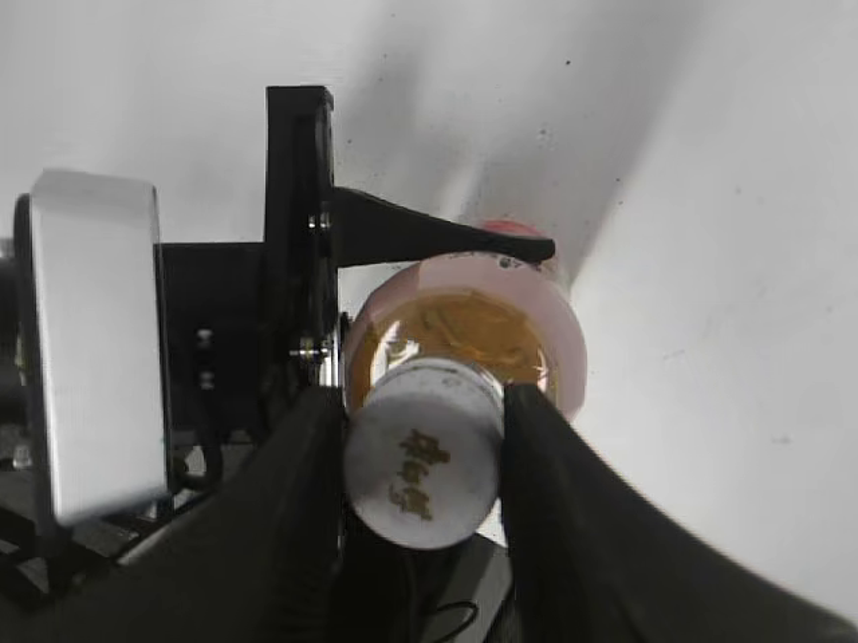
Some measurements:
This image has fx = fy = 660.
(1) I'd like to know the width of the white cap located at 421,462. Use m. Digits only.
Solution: 0.024
